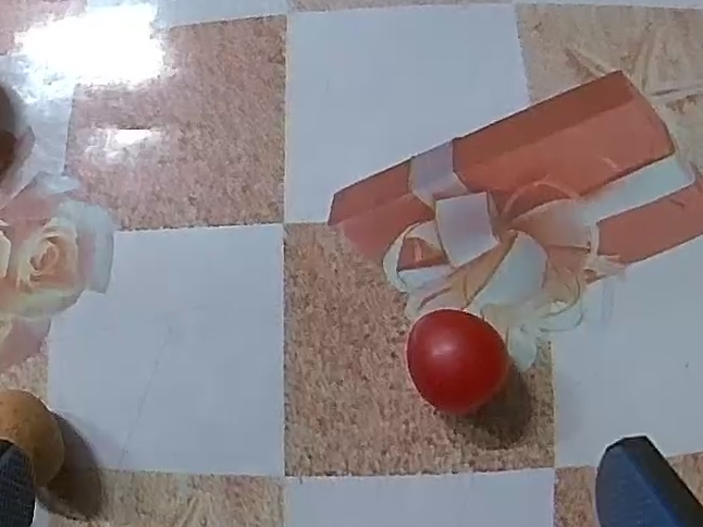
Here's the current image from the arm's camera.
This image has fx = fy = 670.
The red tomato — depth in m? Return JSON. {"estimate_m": 0.140}
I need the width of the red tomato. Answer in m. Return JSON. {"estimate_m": 0.022}
